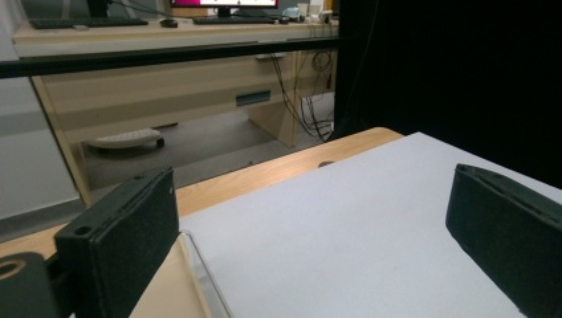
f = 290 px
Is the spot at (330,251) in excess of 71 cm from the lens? no
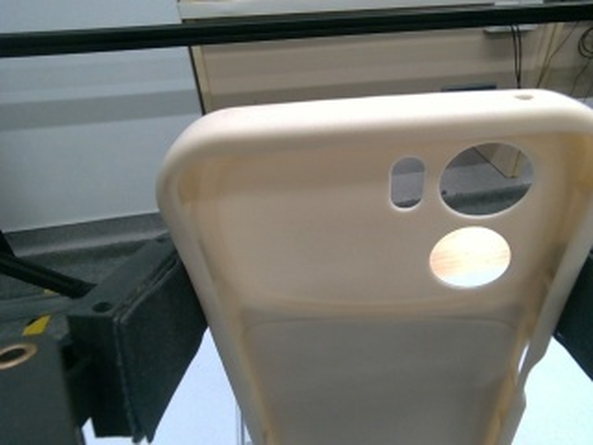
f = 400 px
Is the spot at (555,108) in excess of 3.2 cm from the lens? yes
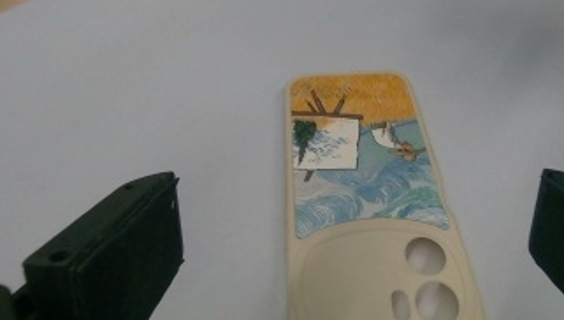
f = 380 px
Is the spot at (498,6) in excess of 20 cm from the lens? yes
